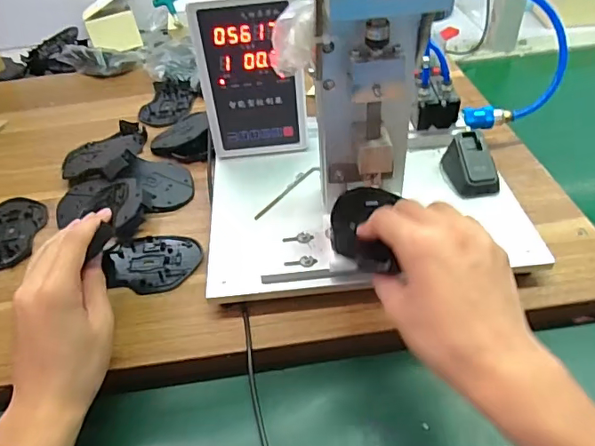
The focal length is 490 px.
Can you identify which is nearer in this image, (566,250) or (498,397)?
(498,397)

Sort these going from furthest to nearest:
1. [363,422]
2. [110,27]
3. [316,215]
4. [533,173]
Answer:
[110,27] → [533,173] → [316,215] → [363,422]

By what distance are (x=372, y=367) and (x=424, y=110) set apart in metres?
0.282

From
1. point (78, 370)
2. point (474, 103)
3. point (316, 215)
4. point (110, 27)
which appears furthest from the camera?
point (110, 27)

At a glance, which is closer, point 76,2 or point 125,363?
point 125,363

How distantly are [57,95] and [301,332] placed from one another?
0.640 meters

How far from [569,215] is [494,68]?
46.0cm

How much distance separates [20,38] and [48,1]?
0.091 metres

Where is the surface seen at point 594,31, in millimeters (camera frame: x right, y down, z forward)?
(537, -347, 909)

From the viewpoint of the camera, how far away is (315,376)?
417mm

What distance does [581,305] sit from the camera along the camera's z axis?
432 millimetres

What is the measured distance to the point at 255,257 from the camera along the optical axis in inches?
17.72

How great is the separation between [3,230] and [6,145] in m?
0.189

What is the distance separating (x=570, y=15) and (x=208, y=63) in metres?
0.710

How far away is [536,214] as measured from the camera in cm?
50.8

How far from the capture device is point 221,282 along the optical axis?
1.427ft

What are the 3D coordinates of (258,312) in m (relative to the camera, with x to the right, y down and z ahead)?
(-0.035, 0.079, 0.436)

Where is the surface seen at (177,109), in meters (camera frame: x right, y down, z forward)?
(-0.176, -0.166, 0.720)

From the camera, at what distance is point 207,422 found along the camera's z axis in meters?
0.413

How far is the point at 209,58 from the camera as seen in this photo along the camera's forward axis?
498mm

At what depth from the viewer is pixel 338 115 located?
395mm

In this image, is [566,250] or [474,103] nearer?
[566,250]

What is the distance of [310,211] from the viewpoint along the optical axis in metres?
0.486
